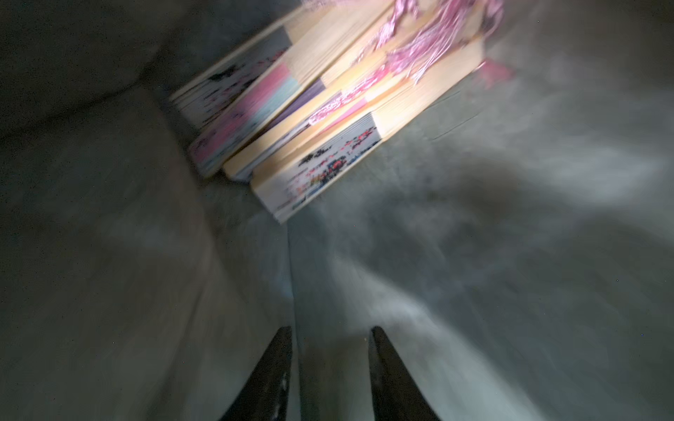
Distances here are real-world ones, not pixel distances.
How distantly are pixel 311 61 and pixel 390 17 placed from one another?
6.6 centimetres

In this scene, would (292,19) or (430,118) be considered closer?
(292,19)

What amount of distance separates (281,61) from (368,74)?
0.068m

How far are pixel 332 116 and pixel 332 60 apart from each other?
1.48 inches

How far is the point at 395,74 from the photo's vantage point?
0.192 meters

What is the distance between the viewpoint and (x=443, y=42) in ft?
0.615

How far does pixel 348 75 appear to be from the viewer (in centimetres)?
18.6

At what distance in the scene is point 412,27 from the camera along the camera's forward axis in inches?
7.05

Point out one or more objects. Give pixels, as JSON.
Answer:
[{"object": "tote bag", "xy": [109, 255]}]

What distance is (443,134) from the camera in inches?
7.65

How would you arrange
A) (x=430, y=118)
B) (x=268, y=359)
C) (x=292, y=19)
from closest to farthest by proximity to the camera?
(x=268, y=359), (x=292, y=19), (x=430, y=118)

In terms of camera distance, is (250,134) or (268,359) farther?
(250,134)

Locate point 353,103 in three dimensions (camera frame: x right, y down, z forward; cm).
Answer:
(1.9, -7.9, 19.5)

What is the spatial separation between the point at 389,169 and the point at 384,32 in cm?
9.7

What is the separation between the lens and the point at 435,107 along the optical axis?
0.201m

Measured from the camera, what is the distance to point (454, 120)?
0.193 m

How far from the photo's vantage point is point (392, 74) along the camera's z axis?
191 millimetres

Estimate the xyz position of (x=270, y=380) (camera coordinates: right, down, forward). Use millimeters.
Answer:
(-17, 46, 67)
